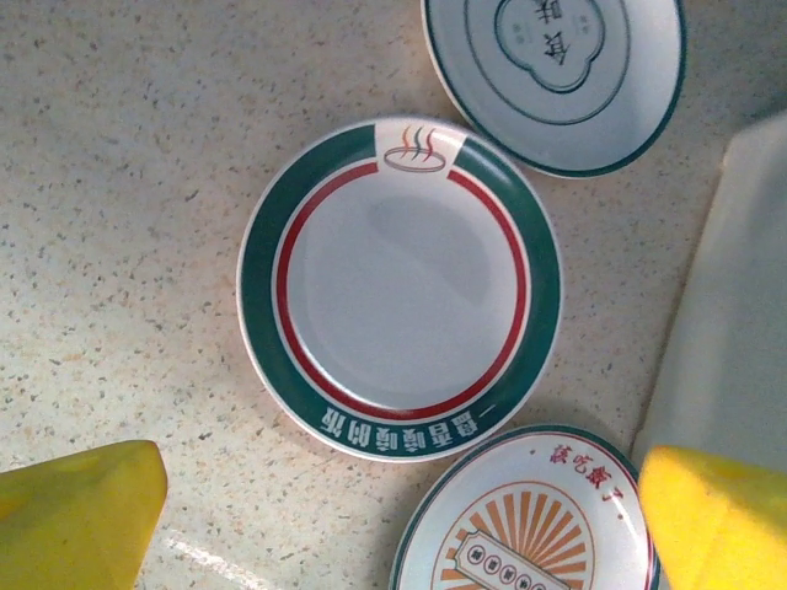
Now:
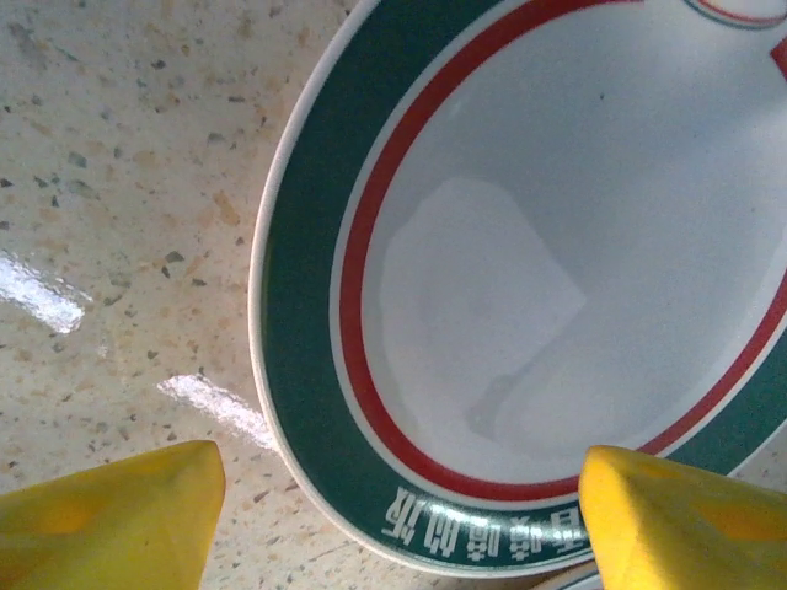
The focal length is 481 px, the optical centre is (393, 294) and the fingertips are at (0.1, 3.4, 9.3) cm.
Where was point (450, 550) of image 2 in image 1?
[365, 444]
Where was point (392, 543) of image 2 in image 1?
[328, 435]
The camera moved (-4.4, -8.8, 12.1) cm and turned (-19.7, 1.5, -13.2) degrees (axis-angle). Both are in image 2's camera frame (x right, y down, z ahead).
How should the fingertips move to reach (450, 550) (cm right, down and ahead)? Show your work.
Match in image 1: (365, 444)
Lens distortion: small
Without the rotation = (365, 444) rotated by (19.7, -1.5, 13.2) degrees = (340, 264)
Shift in y = 264 - 550 = -286 px
Pixels from centre = 264 - 294 = -30 px
Depth = (focal length × move down - pixels from centre × move ahead) / shift = (481 × (-8.8) - (-30) × 12.1) / (-286) = (-4232.8 - (-363)) / (-286) = -3869.8 / (-286) = 13.5 cm
Right of the camera = (x - centre x) × depth / focal length = (450 - 393) × 13.5 / 481 = 1.6 cm
Down from the camera = (y - centre y) × depth / focal length = (550 - 294) × 13.5 / 481 = 7.2 cm
Offset = (right, down, depth) - fingertips = (1.6, 7.2, 13.5) - (0.1, 3.4, 9.3) = (1.5, 3.8, 4.2) cm
Between the fingers? no
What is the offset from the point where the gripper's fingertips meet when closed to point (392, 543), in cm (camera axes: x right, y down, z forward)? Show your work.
Match in image 1: (328, 435)
Lens distortion: small
Without the rotation = (328, 435) rotated by (19.7, -1.5, 13.2) degrees = (307, 248)
Shift in y = 248 - 543 = -295 px
Pixels from centre = 248 - 294 = -46 px
Depth = (focal length × move down - pixels from centre × move ahead) / shift = (481 × (-8.8) - (-46) × 12.1) / (-295) = (-4232.8 - (-556.6)) / (-295) = -3676.2 / (-295) = 12.5 cm
Right of the camera = (x - centre x) × depth / focal length = (392 - 393) × 12.5 / 481 = 0.0 cm
Down from the camera = (y - centre y) × depth / focal length = (543 - 294) × 12.5 / 481 = 6.5 cm
Offset = (right, down, depth) - fingertips = (0.0, 6.5, 12.5) - (0.1, 3.4, 9.3) = (-0.1, 3.1, 3.2) cm
Between the fingers? no
